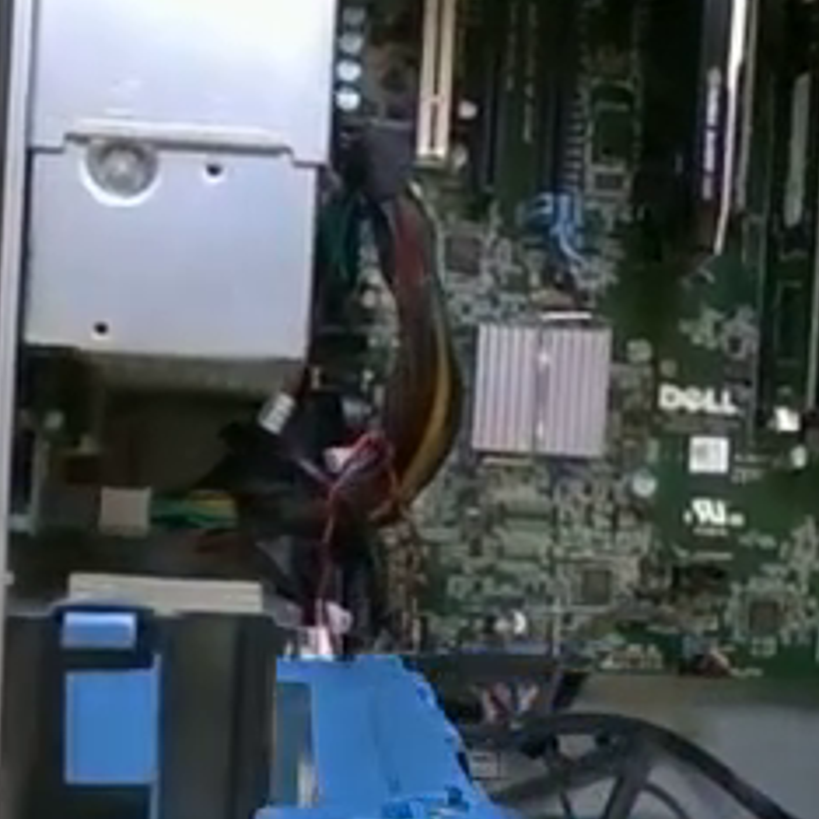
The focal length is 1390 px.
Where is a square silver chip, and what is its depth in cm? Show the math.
Position in the image: (544, 369)
Opposite edges: (540, 323), (540, 456)
Size in the image = 456 - 323 = 133 px
Real size: about 4.4 cm
Depth = focal length * real size / size in the image = 1390 * 4.4 / 133 = 46.0 cm
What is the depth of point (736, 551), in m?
0.47
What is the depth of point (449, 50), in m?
0.45
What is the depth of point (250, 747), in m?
0.36
